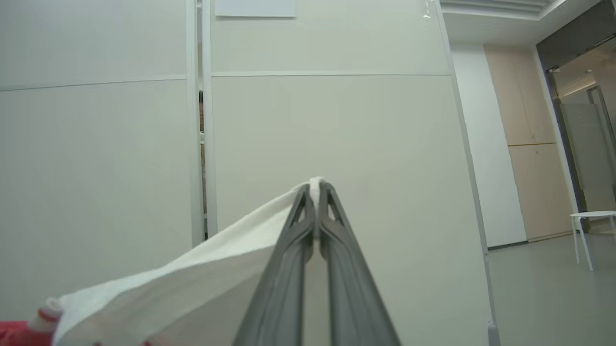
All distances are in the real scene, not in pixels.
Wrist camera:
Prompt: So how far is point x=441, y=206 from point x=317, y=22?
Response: 0.87 m

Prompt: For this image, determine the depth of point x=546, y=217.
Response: 2.45 m

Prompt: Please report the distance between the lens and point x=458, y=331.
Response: 0.81 m

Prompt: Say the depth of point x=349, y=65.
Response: 0.94 m

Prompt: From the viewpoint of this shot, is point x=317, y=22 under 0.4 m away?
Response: no

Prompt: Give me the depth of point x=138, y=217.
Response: 0.76 m

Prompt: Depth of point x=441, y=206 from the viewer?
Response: 0.88 m

